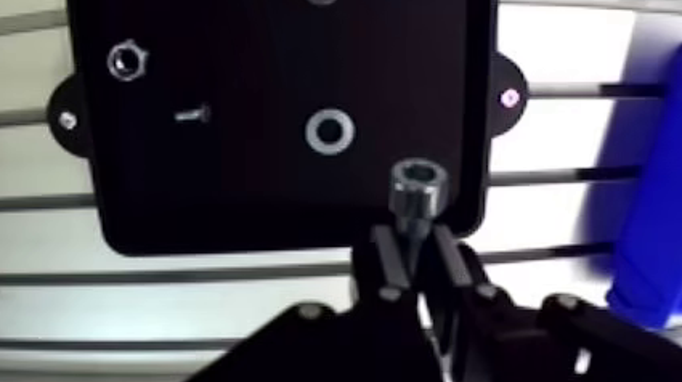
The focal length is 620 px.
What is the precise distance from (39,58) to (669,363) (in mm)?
294

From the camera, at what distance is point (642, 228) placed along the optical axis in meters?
0.33

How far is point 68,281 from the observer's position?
0.34 m

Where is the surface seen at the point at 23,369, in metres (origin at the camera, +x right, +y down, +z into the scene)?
(-0.210, 0.120, 0.358)

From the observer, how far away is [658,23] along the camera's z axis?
30.1 centimetres

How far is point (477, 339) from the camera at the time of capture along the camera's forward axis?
126 millimetres

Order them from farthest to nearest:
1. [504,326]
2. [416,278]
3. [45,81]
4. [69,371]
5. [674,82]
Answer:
[69,371], [674,82], [45,81], [416,278], [504,326]

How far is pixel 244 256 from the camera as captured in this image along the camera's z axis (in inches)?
13.26

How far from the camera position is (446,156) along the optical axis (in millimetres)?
316

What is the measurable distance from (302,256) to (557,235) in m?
0.15

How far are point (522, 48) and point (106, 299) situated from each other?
0.27 m

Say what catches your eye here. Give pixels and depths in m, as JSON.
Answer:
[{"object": "small screw", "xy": [193, 116], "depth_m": 0.289}, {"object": "washer", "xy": [331, 132], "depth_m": 0.305}, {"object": "nut", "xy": [125, 58], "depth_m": 0.274}]

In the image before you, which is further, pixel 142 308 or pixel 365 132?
pixel 142 308

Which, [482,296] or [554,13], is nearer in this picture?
[482,296]

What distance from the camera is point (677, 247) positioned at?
0.29 meters

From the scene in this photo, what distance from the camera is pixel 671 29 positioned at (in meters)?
0.30

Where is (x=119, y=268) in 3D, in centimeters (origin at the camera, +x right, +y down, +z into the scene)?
(-12.5, 4.4, 33.2)

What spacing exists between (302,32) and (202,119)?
0.206ft
